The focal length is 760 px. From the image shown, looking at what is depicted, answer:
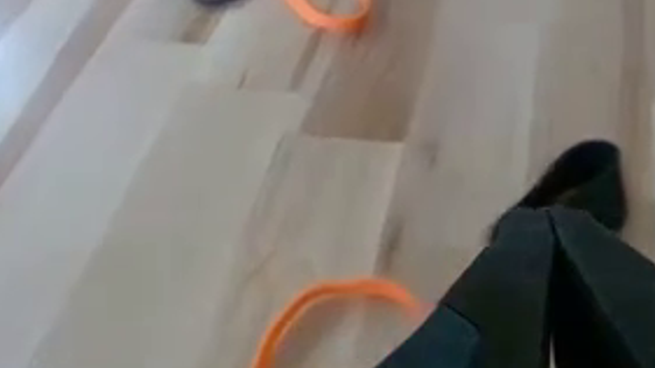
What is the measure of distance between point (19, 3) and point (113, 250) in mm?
154

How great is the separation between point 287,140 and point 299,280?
59 mm

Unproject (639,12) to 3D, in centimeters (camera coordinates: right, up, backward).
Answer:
(12.9, 7.1, -29.3)

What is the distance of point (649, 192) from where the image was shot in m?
0.235

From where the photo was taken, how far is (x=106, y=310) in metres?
0.245

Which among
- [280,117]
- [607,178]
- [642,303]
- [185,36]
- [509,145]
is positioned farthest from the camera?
[185,36]

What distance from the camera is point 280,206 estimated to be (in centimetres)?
25.9

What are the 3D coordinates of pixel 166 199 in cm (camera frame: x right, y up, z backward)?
(-5.2, -0.4, -27.0)

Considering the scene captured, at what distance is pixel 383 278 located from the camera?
235 mm

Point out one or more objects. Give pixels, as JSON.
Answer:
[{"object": "black band", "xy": [579, 180]}, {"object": "orange band", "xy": [322, 322]}]

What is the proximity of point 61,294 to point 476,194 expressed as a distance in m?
0.130

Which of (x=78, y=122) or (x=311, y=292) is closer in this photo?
(x=311, y=292)

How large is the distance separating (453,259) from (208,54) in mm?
140

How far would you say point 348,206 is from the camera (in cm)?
25.4

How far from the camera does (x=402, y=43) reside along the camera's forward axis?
0.302 metres

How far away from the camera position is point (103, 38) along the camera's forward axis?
1.088 ft

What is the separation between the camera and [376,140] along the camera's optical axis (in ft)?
0.887

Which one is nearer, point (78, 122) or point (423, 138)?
point (423, 138)
